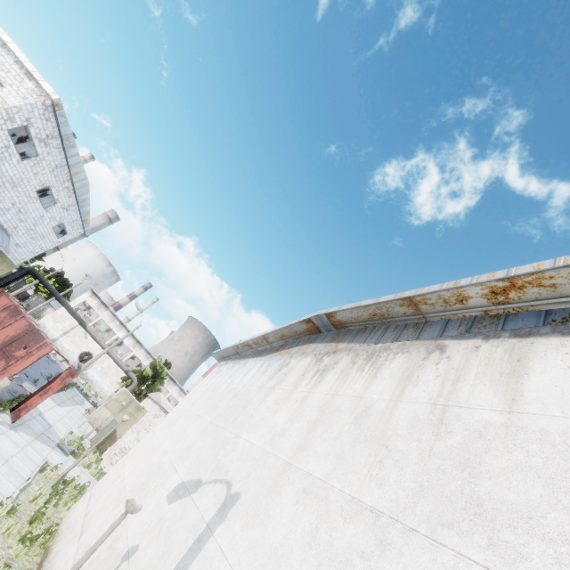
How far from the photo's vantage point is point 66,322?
46.8 meters

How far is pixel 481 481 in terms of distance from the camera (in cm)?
255

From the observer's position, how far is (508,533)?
7.06 ft

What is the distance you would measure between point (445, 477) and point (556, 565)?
3.04ft

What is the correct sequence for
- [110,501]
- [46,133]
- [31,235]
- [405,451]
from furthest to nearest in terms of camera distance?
[31,235] → [46,133] → [110,501] → [405,451]

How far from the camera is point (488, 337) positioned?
12.8 ft

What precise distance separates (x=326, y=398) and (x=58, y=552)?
896 centimetres

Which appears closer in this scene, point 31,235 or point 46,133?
point 46,133

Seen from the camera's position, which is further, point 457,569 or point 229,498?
point 229,498

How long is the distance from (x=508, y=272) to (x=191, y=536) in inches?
243

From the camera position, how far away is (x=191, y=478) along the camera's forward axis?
622cm

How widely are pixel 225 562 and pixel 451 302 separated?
16.0ft

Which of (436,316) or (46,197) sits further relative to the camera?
(46,197)

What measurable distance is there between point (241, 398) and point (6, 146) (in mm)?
20966

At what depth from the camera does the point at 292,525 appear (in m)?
3.49

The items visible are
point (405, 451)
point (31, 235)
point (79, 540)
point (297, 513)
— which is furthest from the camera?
point (31, 235)

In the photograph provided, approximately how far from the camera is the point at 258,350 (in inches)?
446

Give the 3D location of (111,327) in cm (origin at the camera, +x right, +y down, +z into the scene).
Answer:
(-3026, 739, 4978)

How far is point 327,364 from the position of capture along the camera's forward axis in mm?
6430

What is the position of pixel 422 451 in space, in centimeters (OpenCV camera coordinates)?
(153, 184, 316)

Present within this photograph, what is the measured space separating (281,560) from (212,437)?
4.56 m

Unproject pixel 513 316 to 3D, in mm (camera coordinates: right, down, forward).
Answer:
(3147, 436, 3926)

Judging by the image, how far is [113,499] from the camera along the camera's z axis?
328 inches
